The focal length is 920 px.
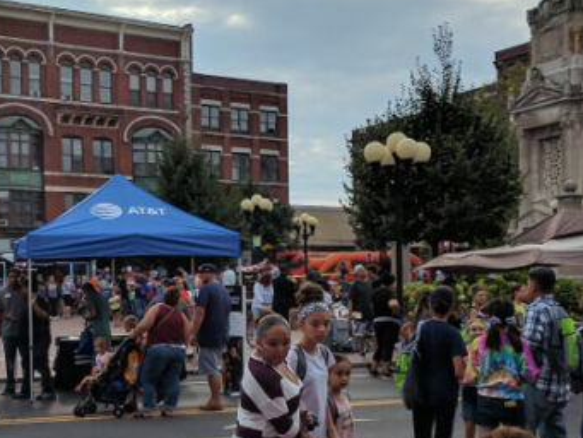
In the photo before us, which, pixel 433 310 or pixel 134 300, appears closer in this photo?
pixel 433 310

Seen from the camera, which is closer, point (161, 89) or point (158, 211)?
point (158, 211)

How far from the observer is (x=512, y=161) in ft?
99.5

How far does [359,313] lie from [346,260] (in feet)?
87.8

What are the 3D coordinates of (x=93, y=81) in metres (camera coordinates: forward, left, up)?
(54.55, 11.65, 8.09)

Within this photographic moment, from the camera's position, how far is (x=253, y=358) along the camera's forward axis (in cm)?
552

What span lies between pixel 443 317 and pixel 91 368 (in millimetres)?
8464

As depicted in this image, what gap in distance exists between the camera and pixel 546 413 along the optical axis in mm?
7563

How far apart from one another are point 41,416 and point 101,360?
1.14m

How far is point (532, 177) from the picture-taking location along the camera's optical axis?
33.7 metres

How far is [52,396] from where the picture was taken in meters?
14.4

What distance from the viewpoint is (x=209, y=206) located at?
148ft

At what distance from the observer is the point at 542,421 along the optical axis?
764 cm

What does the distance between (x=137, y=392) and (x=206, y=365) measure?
1.07 metres

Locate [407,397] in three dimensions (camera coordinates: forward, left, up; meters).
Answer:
(7.80, -0.99, -1.53)

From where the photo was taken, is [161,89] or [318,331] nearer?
[318,331]

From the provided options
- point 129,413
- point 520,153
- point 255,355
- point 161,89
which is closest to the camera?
point 255,355

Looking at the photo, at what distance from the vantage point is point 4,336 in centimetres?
1475

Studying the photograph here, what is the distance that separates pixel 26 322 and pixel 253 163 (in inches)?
1924

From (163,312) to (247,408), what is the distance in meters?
7.42

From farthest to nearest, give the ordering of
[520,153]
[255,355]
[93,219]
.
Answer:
[520,153]
[93,219]
[255,355]

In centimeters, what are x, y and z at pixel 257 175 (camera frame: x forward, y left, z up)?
(6277, 232, 297)

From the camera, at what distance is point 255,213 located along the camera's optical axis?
34.0 metres
